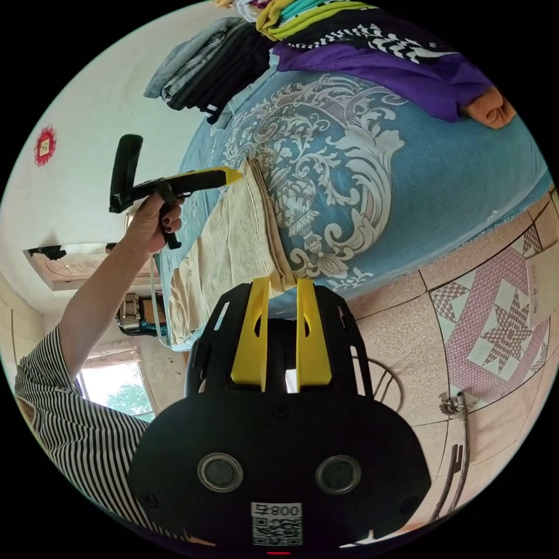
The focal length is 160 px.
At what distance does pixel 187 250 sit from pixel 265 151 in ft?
1.75

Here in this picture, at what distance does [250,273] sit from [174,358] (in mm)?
3975

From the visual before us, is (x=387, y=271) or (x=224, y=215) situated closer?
(x=387, y=271)

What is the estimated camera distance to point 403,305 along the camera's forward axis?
0.59m

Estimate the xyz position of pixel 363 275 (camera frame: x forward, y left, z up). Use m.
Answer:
(0.199, -0.105, 0.011)

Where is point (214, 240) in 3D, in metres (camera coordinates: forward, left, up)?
(0.376, 0.168, 0.107)

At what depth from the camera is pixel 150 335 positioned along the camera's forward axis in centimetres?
254.4

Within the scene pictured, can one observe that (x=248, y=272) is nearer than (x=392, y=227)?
No

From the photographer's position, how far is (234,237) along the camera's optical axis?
0.29m

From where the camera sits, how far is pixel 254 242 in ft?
0.82

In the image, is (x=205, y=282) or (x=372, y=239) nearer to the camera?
(x=372, y=239)

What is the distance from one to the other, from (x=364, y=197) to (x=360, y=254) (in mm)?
64

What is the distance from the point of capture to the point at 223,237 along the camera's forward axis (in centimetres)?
33.8

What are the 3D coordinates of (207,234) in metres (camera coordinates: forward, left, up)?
(0.405, 0.203, 0.135)

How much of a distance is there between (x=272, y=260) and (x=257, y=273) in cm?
3.9

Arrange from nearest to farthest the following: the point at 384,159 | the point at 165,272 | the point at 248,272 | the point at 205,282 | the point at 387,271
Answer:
the point at 384,159 < the point at 387,271 < the point at 248,272 < the point at 205,282 < the point at 165,272

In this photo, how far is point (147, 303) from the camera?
2.33 metres

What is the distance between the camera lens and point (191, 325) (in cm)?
51.4

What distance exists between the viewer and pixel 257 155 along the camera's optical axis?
264 millimetres

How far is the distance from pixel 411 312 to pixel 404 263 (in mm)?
581

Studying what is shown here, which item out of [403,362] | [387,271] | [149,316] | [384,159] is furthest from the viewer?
[149,316]

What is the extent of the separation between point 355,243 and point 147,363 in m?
4.11

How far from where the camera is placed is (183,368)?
3.00m
